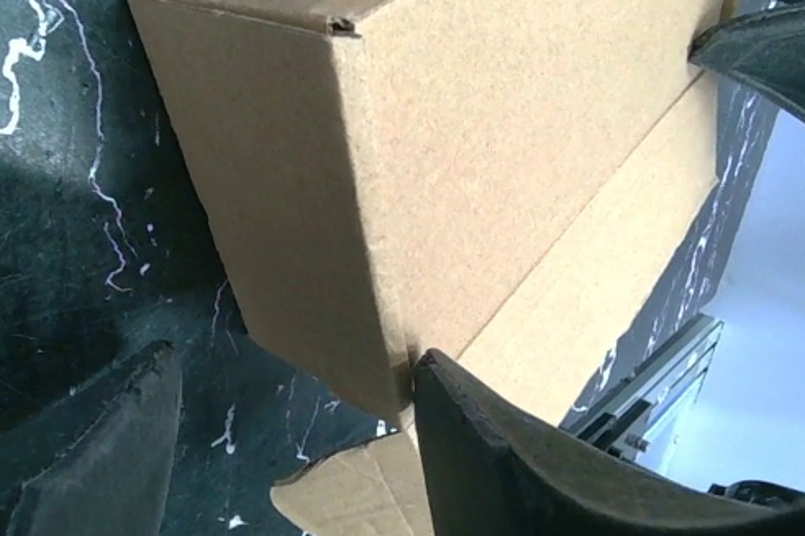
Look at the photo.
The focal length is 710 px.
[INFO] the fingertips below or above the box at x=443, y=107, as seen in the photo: below
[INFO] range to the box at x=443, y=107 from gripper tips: 0.060 m
